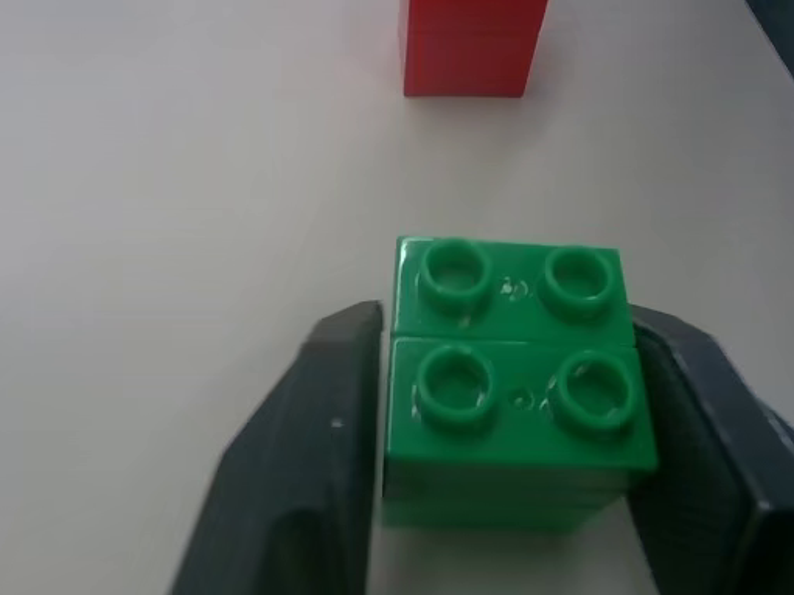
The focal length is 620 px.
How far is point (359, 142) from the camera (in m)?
0.141
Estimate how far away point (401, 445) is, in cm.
7.2
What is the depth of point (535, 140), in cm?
14.0
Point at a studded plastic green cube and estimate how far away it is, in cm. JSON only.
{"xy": [518, 384], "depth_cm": 7.6}
